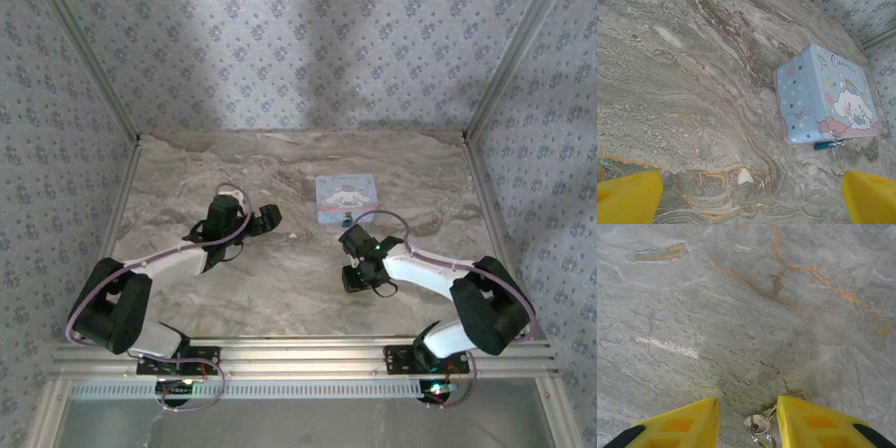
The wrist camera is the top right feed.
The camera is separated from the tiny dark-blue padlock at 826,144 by 29.2cm.
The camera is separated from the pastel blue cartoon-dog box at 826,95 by 22.7cm.
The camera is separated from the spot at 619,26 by 17.3cm.
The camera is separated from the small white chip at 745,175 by 21.2cm.
